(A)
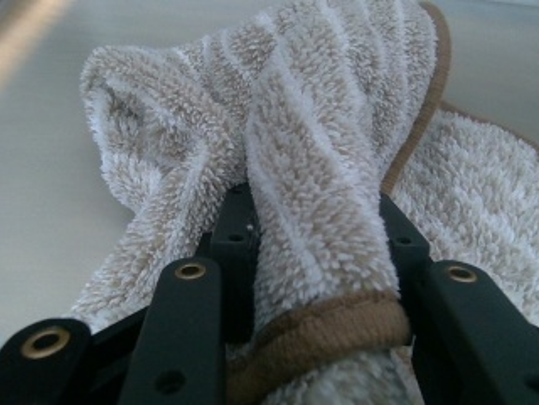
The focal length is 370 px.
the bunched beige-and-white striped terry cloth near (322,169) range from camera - 7.8 cm
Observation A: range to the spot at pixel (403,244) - 7.6 cm
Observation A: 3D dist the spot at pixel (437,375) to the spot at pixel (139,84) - 9.8 cm
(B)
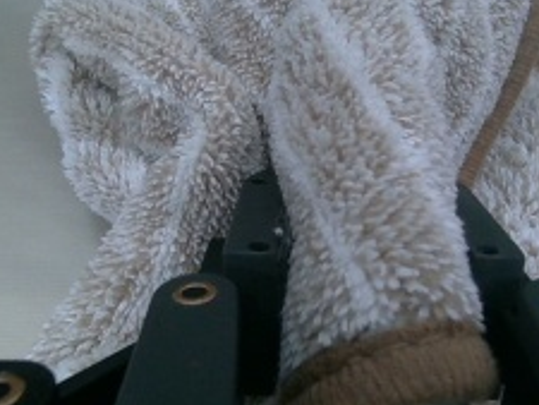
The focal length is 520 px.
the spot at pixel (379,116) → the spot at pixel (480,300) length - 3.2 cm
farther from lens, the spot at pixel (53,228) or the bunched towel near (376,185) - the spot at pixel (53,228)
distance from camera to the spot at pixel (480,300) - 7.2 cm
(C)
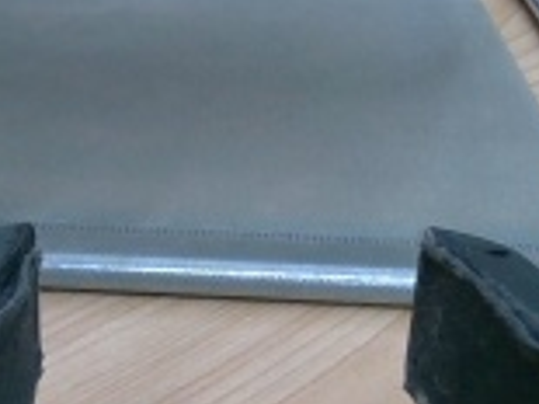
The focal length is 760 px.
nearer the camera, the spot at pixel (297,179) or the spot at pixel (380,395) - the spot at pixel (380,395)
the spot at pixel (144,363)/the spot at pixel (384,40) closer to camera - the spot at pixel (144,363)
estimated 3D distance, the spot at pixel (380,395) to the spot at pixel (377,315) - 2.8 cm
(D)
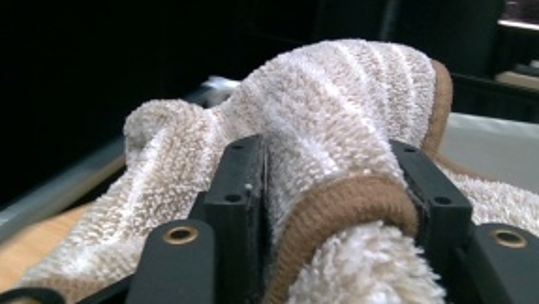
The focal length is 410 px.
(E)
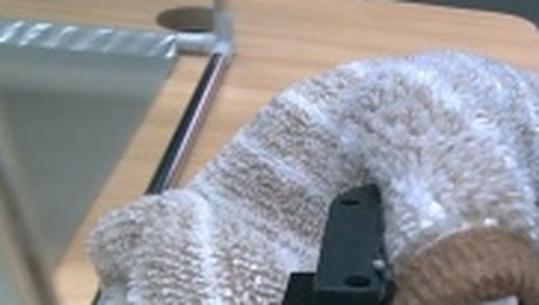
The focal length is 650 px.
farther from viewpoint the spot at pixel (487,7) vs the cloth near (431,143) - the spot at pixel (487,7)
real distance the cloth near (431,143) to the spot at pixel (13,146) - 26.5 cm
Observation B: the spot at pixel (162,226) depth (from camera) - 9.0 cm
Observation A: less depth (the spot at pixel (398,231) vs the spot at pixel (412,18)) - the spot at pixel (398,231)
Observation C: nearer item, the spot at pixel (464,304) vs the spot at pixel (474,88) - the spot at pixel (464,304)
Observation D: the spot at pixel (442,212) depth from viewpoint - 7.5 cm
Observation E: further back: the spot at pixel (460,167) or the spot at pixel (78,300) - the spot at pixel (78,300)
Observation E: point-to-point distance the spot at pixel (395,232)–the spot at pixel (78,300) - 17.5 cm
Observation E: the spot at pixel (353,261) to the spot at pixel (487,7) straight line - 168.1 cm
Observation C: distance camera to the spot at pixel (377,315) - 20.6 cm
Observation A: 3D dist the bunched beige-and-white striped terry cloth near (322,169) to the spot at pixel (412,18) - 7.5 cm
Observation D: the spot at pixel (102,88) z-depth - 121.4 cm
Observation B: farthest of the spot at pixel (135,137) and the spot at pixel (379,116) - the spot at pixel (135,137)
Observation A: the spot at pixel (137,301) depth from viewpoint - 8.1 cm
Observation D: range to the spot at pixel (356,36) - 159.0 cm
